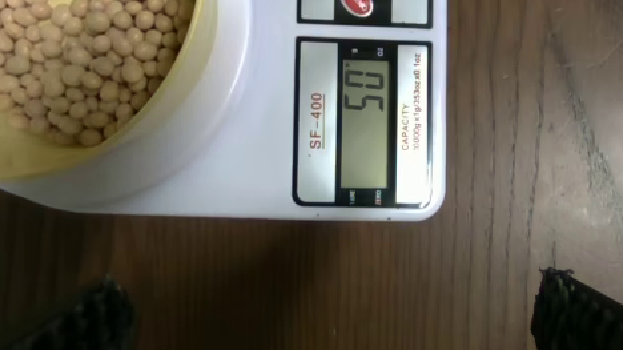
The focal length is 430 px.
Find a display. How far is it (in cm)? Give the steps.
Position in the image: (365, 104)
Opposite edges: (364, 188), (366, 60)
Apparent size = √((366 - 364)² + (188 - 60)²) = 128 px
Physical size ≈ 5.2 cm
Distance = focal length · physical size / apparent size = 430 · 5.2 / 128 = 17.5 cm
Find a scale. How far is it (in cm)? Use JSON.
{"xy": [302, 136], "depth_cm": 17.4}
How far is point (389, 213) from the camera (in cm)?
17.4
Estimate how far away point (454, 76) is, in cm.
19.2
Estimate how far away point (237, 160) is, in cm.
17.4
